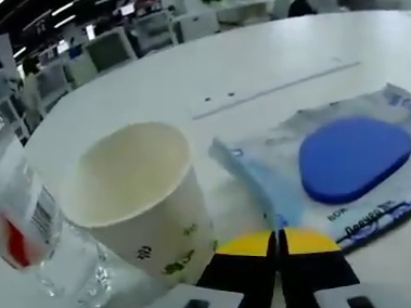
the white table at [258, 71] distance from lens:
36 cm
the paper cup at [133, 191] distance from lens:
13 cm
the spot at pixel [145, 117] distance from lens:
33 cm
the spot at pixel [258, 75] distance from lens:
34 cm
